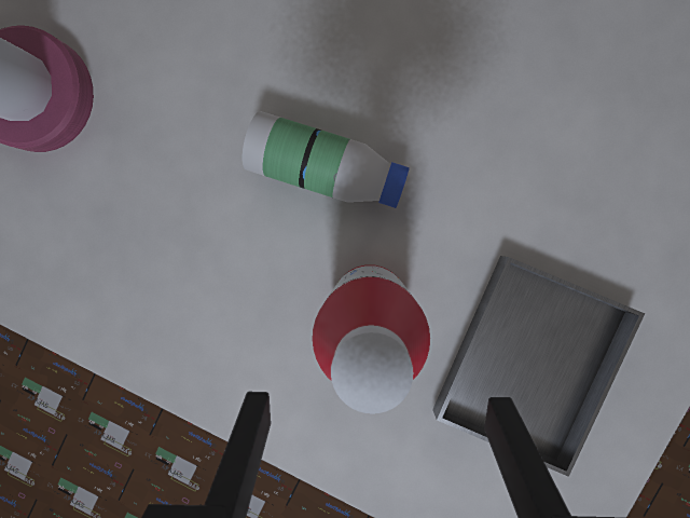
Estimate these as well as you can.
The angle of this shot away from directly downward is 4°.
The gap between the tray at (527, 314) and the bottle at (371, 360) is 0.048 metres.
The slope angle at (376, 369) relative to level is 0°.
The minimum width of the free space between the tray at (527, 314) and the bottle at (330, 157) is 0.087 metres.
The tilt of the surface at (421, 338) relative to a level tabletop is 66°.
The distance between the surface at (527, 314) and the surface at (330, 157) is 0.187 metres.
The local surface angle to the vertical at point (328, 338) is 24°.
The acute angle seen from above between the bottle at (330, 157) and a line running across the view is 18°.
